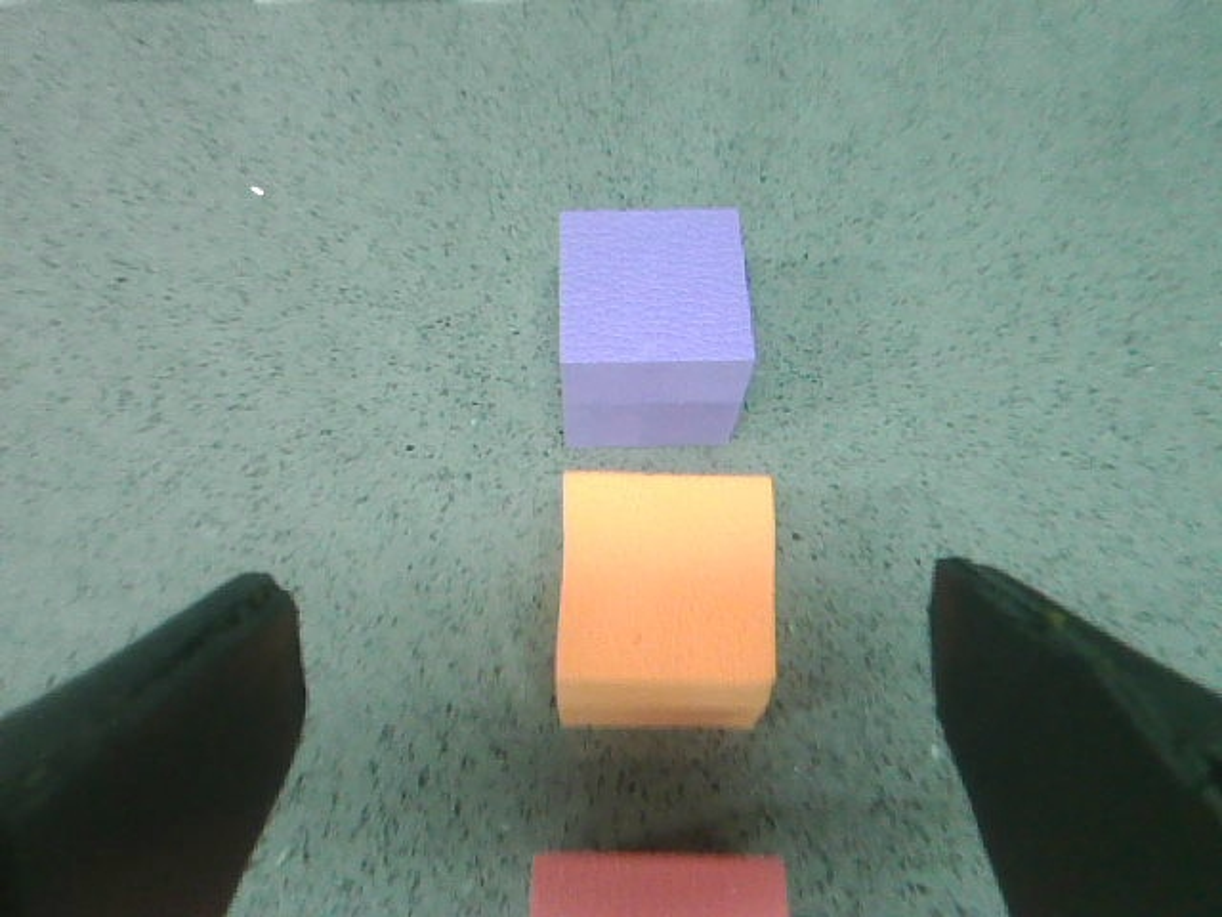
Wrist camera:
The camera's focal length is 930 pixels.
* **the purple cube at (655, 300) breadth:** 59 mm
* **the orange cube at (669, 593) breadth:** 56 mm
* **farther from lens, the orange cube at (669, 593) or the purple cube at (655, 300):** The purple cube
